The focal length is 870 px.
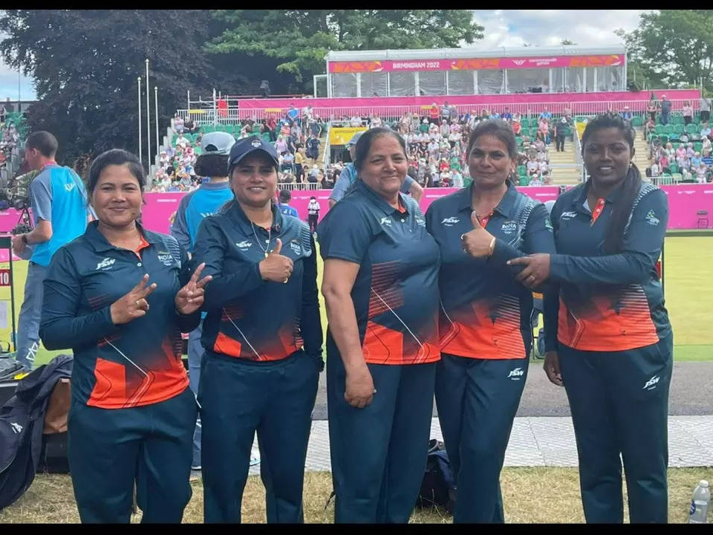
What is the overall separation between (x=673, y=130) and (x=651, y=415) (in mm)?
32150

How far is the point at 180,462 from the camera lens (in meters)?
3.51

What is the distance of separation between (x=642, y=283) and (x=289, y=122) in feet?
107

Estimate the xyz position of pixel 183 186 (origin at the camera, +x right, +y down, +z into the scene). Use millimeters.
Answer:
(-6051, -2814, 30465)

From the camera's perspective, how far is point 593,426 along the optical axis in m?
3.88

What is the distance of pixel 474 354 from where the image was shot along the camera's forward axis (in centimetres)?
371

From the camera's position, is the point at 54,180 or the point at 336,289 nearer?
the point at 336,289

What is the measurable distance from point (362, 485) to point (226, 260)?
110cm

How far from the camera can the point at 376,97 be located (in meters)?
37.8

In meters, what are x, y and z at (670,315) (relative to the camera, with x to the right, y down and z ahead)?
(4.06, 0.62, 11.12)

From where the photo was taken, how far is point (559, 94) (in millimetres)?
36832

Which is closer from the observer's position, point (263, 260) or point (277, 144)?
point (263, 260)

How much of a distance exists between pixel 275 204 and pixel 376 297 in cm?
69

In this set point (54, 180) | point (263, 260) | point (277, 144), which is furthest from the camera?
point (277, 144)

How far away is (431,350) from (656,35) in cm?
5684

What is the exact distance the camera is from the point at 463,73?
135 ft

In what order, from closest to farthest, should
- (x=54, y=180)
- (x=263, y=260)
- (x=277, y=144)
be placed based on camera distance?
(x=263, y=260), (x=54, y=180), (x=277, y=144)

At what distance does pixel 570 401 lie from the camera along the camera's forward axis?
3.92 m

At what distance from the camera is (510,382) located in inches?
146

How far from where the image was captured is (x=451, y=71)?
41200 millimetres

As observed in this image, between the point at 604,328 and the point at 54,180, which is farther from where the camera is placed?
the point at 54,180

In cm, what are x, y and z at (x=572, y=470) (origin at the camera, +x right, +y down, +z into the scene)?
(130, 122, 517)

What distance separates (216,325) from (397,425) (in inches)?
34.6
